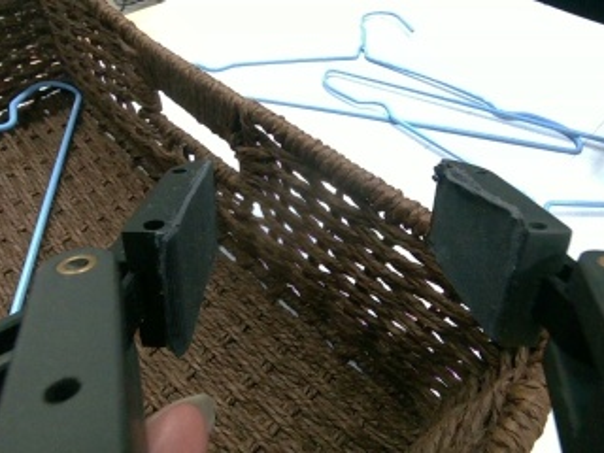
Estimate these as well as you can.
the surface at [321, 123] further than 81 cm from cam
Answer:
no
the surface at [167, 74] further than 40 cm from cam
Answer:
no
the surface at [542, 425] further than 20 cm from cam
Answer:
no
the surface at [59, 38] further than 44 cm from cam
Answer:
no
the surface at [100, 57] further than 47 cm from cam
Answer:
no
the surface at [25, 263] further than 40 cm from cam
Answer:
no
